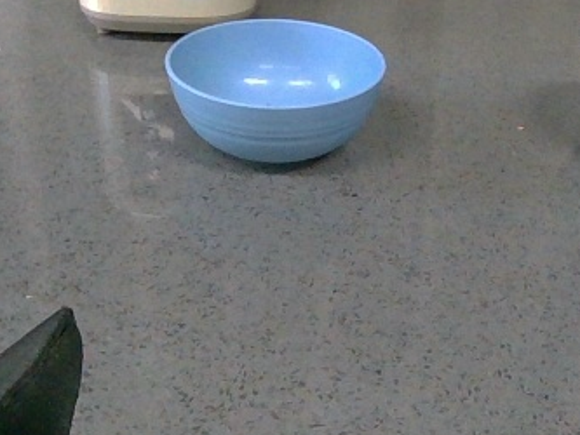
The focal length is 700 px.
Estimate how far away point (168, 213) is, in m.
0.380
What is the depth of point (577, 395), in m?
0.281
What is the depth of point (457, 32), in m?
0.641
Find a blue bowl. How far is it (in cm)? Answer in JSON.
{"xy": [274, 91], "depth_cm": 48.3}
